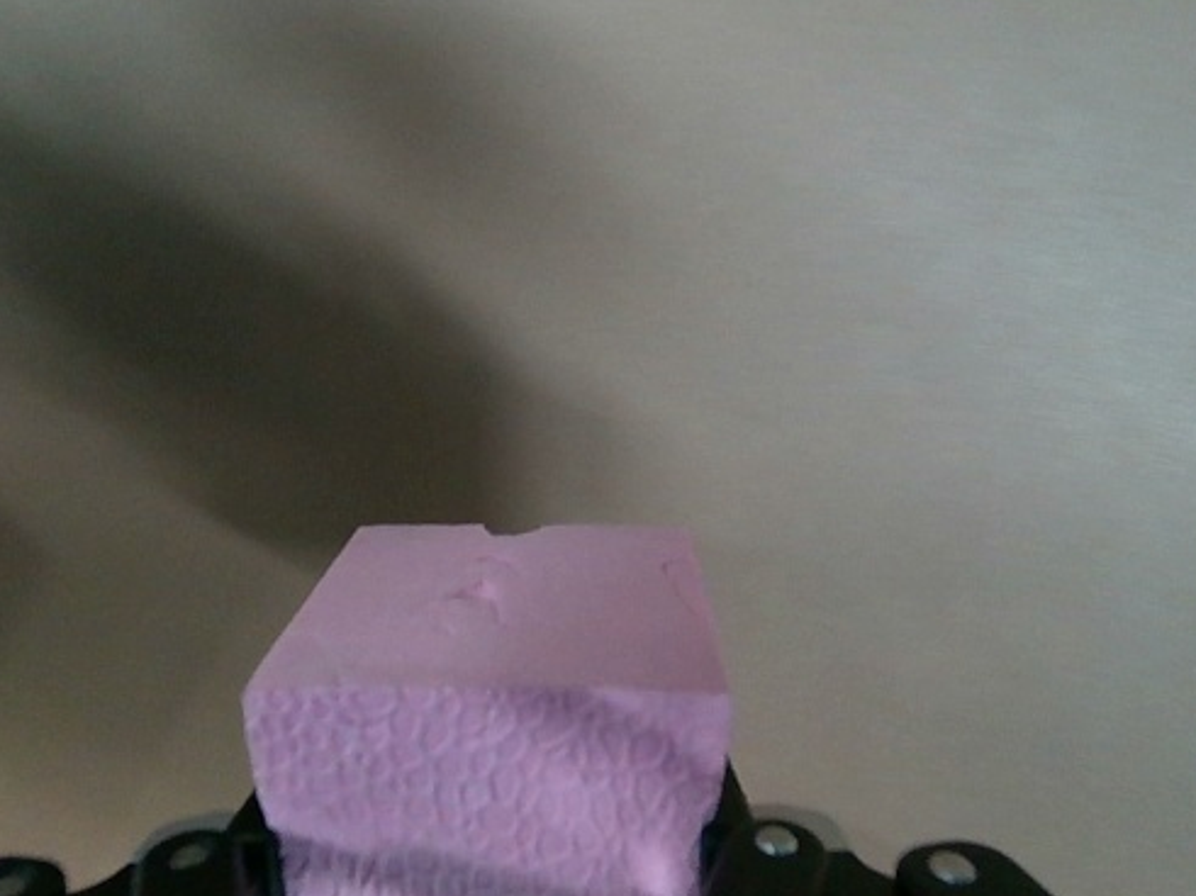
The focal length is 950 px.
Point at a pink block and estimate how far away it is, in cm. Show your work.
Location: (493, 717)
Edges: (252, 755), (724, 755)
Span in the image = 724 − 252 = 472 px
Real span ≈ 5.8 cm
Distance = focal length × real span ÷ span in the image = 950 × 5.8 ÷ 472 = 11.7 cm
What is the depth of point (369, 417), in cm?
25.2
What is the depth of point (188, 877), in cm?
10.7
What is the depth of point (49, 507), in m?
0.270
